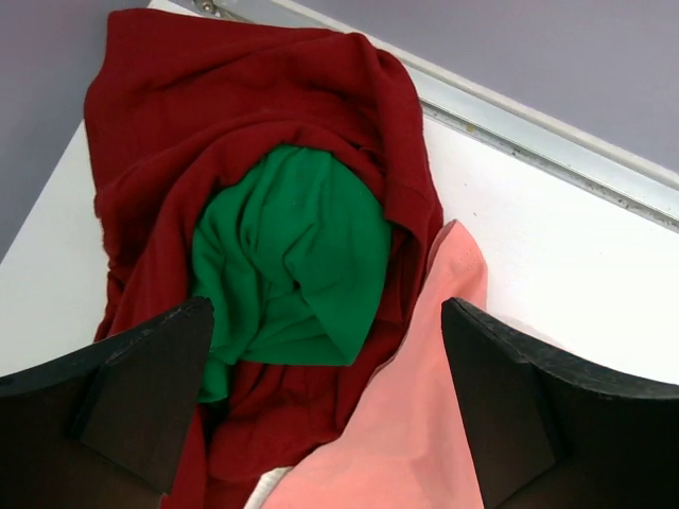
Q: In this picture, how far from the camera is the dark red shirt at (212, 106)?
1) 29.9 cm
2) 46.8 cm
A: 1
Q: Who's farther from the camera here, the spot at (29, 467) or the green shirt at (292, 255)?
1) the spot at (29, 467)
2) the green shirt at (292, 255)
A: 2
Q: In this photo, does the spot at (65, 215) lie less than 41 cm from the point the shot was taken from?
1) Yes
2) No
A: 1
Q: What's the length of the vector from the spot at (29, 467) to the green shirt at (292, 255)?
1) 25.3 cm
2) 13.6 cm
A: 2
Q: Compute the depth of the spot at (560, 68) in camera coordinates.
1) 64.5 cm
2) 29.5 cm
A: 2
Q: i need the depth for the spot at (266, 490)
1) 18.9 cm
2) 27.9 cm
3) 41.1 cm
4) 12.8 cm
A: 2
